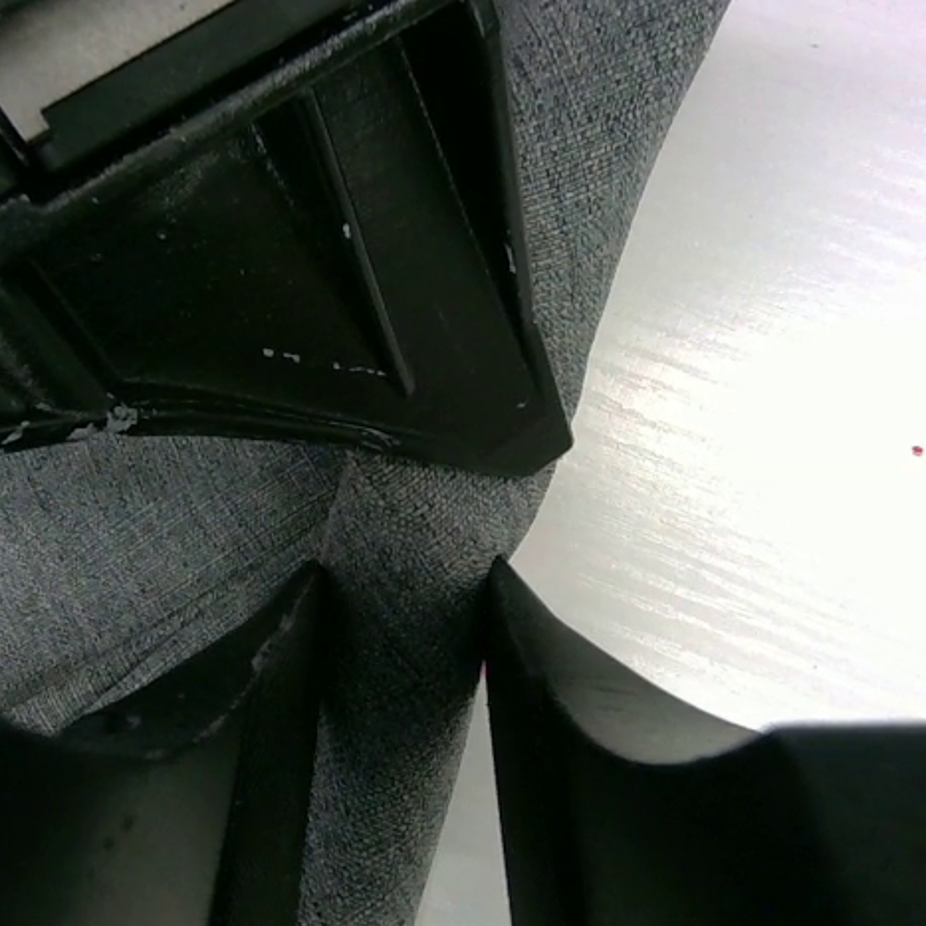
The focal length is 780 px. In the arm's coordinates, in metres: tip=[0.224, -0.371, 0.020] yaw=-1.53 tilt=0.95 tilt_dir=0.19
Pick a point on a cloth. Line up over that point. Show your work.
Cloth: at (28, 585)
Going straight down, the gripper lands at: (398, 576)
Error right in the image ≈ -0.086 m
Error up in the image ≈ -0.003 m
Image right, in the arm's axes = (cos(yaw), sin(yaw)) = (cos(-1.53), sin(-1.53)) = (0.041, -0.999)
Image up, in the arm's axes = (-sin(yaw), cos(yaw)) = (0.999, 0.041)
Move = error right × image right + error up × image up = -0.086 × (0.041, -0.999) + (-0.003) × (0.999, 0.041) = (-0.007, 0.086) m
Goal = tip + move = (0.224, -0.371) + (-0.007, 0.086) = (0.217, -0.285) m
Distance to move = √((-0.007)² + 0.086²) = 0.086 m
Lined up to begin with (within 0.02 m)? 0.086 ≥ 0.02, so no
